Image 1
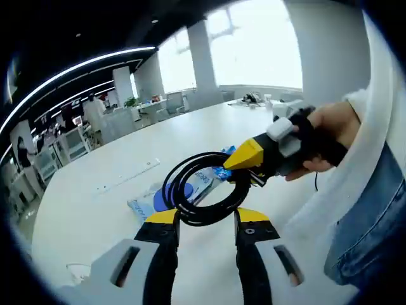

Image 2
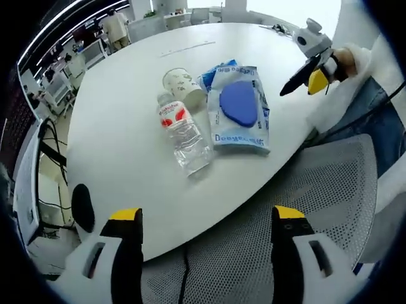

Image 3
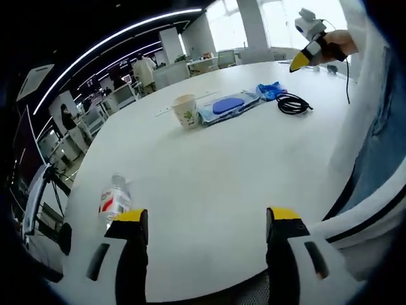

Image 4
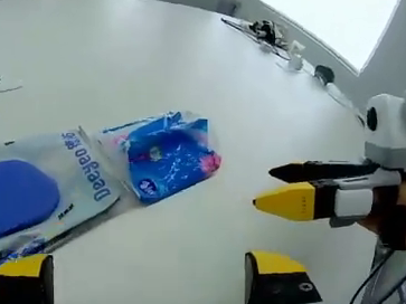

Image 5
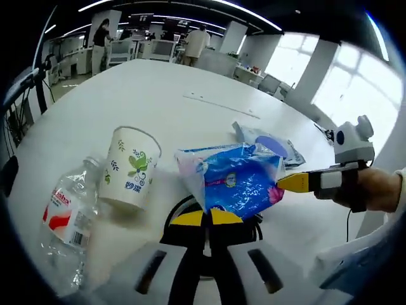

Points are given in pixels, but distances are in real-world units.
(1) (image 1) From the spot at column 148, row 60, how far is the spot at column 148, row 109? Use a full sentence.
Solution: Measured point to point, the spot at column 148, row 60 and the spot at column 148, row 109 are 2.58 meters apart.
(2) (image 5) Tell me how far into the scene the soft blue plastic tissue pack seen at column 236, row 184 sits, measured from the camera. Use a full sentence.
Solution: Measured from the camera, the soft blue plastic tissue pack seen at column 236, row 184 is 0.15 meters away.
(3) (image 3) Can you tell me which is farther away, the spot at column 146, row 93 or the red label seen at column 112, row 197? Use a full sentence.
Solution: Looking at the spot at column 146, row 93 and the red label seen at column 112, row 197, the one further back is the spot at column 146, row 93.
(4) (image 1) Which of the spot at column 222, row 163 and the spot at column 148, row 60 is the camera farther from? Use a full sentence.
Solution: Between the spot at column 148, row 60 and the spot at column 222, row 163, the one that lies farther from the camera is the spot at column 148, row 60.
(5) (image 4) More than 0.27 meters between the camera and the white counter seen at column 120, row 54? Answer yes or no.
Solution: Yes.
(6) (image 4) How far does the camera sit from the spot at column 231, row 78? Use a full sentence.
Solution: The estimated depth of the spot at column 231, row 78 from the camera is 0.55 meters.
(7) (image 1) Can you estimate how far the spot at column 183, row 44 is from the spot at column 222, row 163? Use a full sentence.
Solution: In the real scene, the spot at column 222, row 163 and the spot at column 183, row 44 are separated by 3.84 meters, point to point.
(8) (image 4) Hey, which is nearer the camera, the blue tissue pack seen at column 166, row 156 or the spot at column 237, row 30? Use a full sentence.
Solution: Comparing the blue tissue pack seen at column 166, row 156 and the spot at column 237, row 30, the smaller distance from the camera belongs to the blue tissue pack seen at column 166, row 156.
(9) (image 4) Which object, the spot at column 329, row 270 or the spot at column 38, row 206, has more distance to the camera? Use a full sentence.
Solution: Seen from the camera, of the spot at column 329, row 270 and the spot at column 38, row 206 the further one is the spot at column 329, row 270.
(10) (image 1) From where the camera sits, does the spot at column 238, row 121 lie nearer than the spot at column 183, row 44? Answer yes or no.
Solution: Yes.
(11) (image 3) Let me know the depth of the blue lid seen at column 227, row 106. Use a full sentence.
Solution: In camera coordinates, the blue lid seen at column 227, row 106 has a depth of 0.39 meters.
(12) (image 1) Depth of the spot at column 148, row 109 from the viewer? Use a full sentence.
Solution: The camera sees the spot at column 148, row 109 at a depth of 3.49 meters.
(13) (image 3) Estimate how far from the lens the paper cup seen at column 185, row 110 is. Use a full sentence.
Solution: The paper cup seen at column 185, row 110 has a depth from the camera of 0.33 meters.
